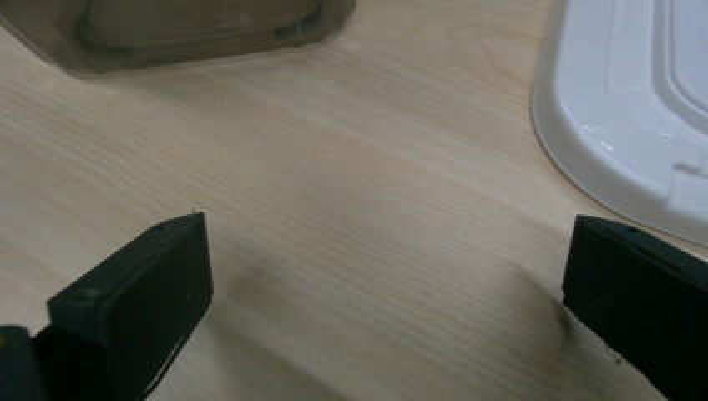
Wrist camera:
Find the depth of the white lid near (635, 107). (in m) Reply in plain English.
The white lid near (635, 107) lies at roughly 0.12 m from the camera.
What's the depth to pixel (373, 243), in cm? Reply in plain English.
The depth of pixel (373, 243) is 11 cm.
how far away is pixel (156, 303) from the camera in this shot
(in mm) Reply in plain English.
Pixel (156, 303) is at a depth of 62 mm.
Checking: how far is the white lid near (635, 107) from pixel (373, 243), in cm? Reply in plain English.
The vector from the white lid near (635, 107) to pixel (373, 243) has a length of 10 cm.
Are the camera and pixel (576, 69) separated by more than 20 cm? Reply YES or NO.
NO
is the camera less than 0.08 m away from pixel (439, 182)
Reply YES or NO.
NO
